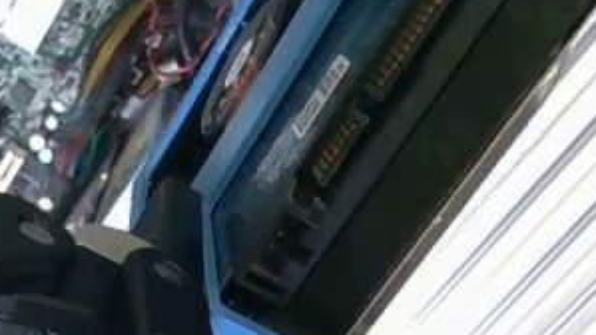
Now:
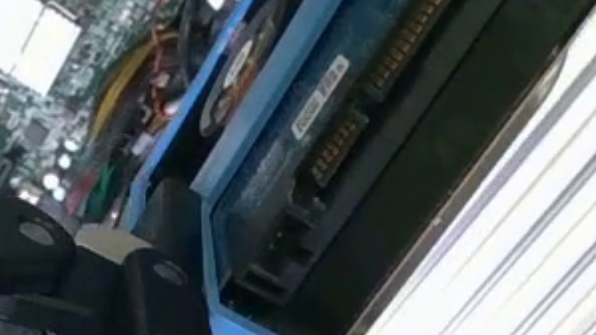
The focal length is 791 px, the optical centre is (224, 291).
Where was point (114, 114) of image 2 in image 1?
[106, 74]
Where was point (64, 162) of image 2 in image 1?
[51, 123]
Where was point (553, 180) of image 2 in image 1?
[539, 157]
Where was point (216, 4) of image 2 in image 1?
out of view
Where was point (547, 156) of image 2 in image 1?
[535, 132]
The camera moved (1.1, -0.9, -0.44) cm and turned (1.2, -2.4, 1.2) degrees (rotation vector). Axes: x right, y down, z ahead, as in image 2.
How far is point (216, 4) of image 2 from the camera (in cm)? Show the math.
Same point in image 1: out of view, so can't triangulate
Estimated depth ≈ 36.1 cm
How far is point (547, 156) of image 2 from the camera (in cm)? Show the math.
Same point in image 1: (535, 132)
Lens distortion: small
Without the rotation = (535, 132) rotated by (-1.2, 2.4, -1.2) degrees = (569, 140)
Parallax in x = 569 − 547 = 22 px
Pixels from centre = 569 − 224 = 345 px
Depth = (focal length × move right − pixels from centre × move ahead) / parallax = (791 × 1.1 − 345 × (-0.44)) / 22 = (870.1 − (-151.8)) / 22 = 1021.9 / 22 = 46.4 cm
